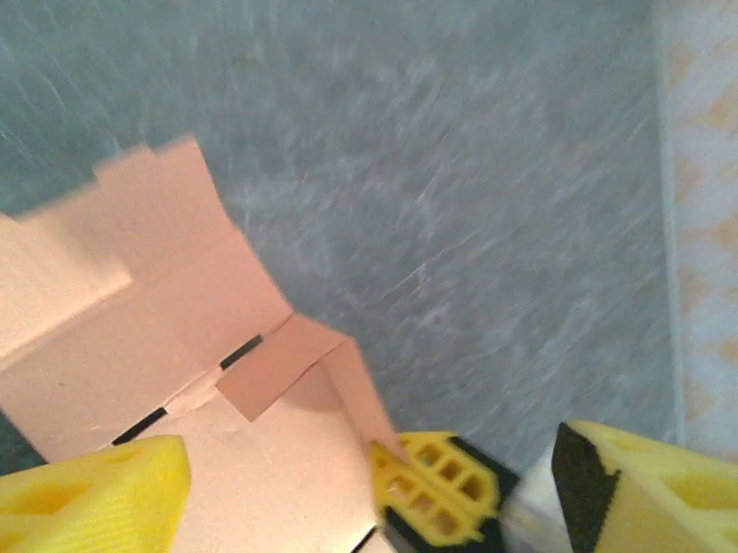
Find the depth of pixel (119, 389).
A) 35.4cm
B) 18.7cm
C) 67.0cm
B
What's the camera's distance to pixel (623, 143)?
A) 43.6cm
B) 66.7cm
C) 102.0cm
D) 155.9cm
A
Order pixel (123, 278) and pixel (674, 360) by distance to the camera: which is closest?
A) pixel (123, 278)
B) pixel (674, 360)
A
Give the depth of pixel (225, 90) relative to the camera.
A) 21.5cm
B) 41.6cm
A
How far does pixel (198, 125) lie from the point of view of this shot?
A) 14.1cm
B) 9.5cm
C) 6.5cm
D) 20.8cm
D
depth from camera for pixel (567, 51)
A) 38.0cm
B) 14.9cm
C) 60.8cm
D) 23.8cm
A
